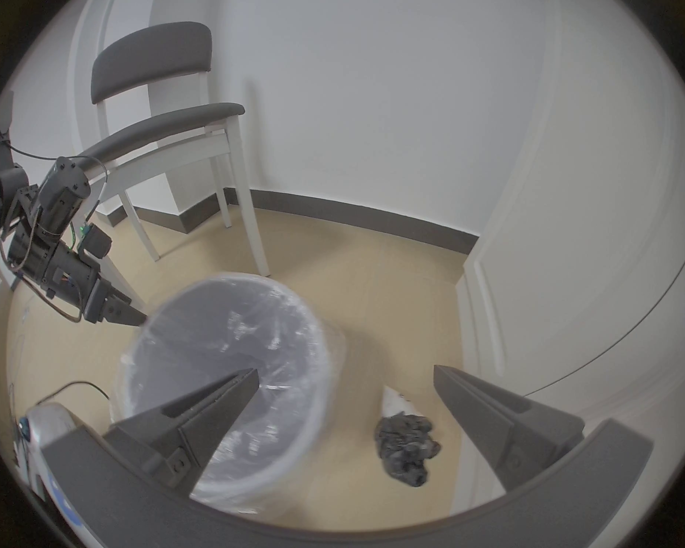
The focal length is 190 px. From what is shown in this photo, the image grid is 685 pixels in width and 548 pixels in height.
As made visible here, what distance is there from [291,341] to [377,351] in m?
0.265

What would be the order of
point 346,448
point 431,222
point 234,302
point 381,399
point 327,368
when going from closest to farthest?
point 327,368, point 234,302, point 346,448, point 381,399, point 431,222

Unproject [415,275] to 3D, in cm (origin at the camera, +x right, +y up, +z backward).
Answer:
(23.6, -0.3, -59.8)

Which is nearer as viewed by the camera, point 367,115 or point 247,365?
point 247,365

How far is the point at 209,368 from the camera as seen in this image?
22.4cm

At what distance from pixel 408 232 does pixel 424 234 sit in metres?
0.063

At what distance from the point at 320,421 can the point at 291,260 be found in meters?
0.531

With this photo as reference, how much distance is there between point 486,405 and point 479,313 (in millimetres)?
408

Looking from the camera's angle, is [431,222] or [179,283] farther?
[431,222]

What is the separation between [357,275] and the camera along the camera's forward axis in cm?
58.2

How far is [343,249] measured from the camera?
0.666 meters

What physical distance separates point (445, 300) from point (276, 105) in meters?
0.867

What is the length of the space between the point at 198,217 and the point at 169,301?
0.741 meters

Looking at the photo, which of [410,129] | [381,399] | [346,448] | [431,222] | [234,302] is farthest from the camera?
[431,222]

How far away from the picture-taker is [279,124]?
56.7cm

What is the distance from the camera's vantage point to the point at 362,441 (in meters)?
0.281

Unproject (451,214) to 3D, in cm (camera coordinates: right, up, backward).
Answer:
(39.6, 21.8, -61.9)

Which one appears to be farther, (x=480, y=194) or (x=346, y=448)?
(x=480, y=194)

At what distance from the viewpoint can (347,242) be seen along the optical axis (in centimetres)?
69.4

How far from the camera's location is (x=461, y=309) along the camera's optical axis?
1.592ft

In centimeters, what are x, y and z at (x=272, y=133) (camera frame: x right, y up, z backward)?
(-26.2, 52.9, -59.3)

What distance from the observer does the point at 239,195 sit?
0.366m

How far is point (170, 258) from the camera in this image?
1.889 feet
